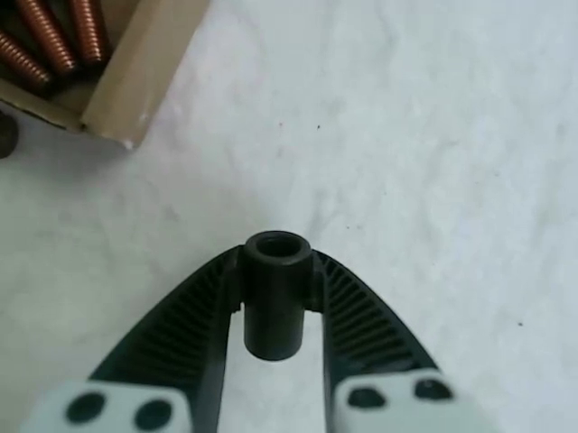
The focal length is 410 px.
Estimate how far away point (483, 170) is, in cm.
16.3
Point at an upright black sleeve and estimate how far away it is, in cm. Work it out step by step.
Pixel: (275, 307)
Opposite edges: (280, 231), (280, 360)
Size in pixels = 360 − 231 = 129 px
True size ≈ 4.2 cm
Distance = focal length × true size / size in pixels = 410 × 4.2 / 129 = 13.3 cm
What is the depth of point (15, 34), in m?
0.145
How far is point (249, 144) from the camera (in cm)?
15.6
